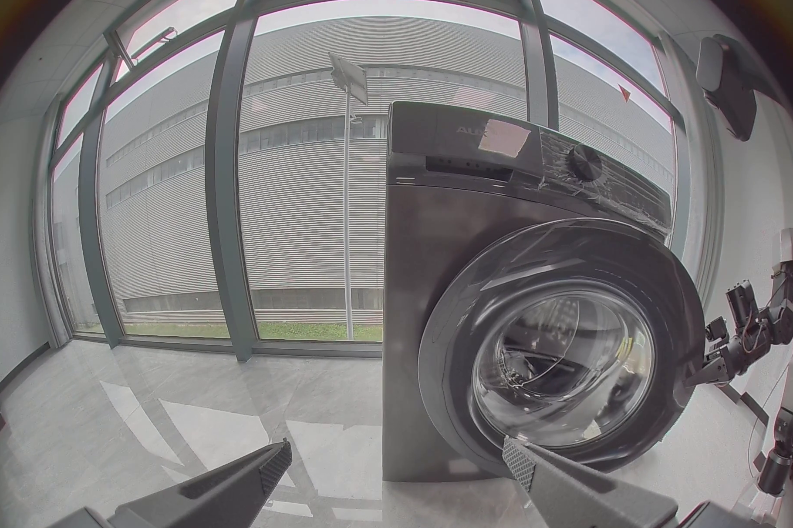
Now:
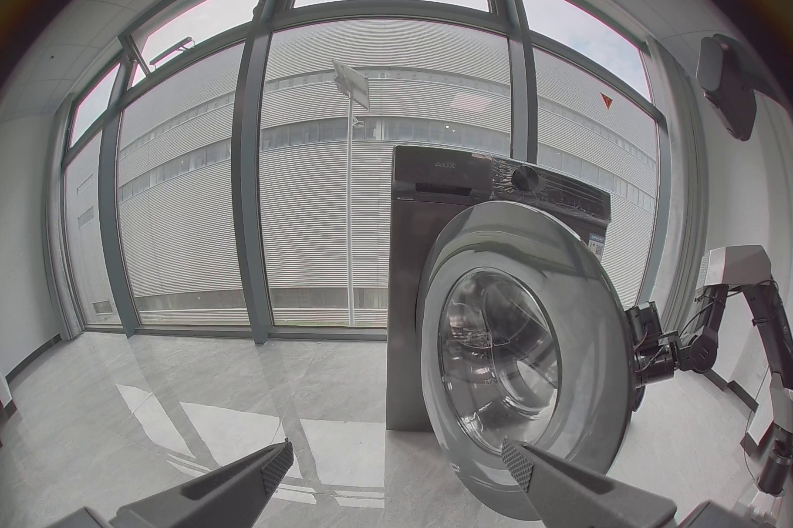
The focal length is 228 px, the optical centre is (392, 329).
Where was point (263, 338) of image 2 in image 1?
[246, 354]
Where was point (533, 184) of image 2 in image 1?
[596, 172]
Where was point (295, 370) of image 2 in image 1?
[279, 395]
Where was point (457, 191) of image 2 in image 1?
[488, 172]
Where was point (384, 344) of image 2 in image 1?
[379, 360]
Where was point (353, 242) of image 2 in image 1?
[346, 244]
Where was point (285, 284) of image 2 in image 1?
[270, 293]
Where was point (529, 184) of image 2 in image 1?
[592, 171]
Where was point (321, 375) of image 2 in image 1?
[308, 403]
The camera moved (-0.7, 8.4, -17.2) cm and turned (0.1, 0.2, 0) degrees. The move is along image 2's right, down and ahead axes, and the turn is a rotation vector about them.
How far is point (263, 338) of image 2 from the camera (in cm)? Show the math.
Same point in image 1: (246, 354)
Lens distortion: too large to triangulate
Estimated depth ≈ 127.9 cm
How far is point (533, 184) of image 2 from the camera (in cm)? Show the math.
Same point in image 1: (596, 172)
Lens distortion: too large to triangulate
Estimated depth ≈ 40.0 cm
